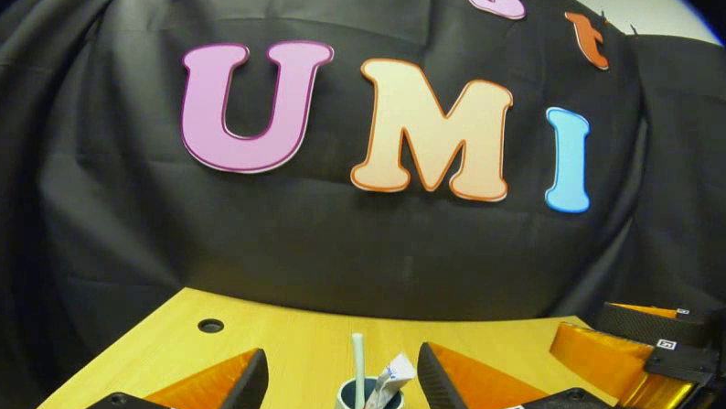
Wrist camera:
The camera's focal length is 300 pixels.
**Less than 100 centimetres from the camera: is that where the spot at pixel 394,290 is?**
Yes.

**depth check: the wooden table near 300,348 beyond the black cloth wall near 309,247?**
No.

**Which one's nearer, the spot at pixel 508,396 or the white toothpaste tube near 393,380?**
The spot at pixel 508,396 is the nearer one.

**Please report the distance between the lens and the spot at pixel 214,142.**
Looks like 51.3 centimetres.

**Depth to the spot at pixel 457,279, please.**
It's roughly 63.3 centimetres from the lens.

**Based on this photo, what's the distance between the white toothpaste tube near 393,380 and the black cloth wall near 309,247?**
38.5 centimetres

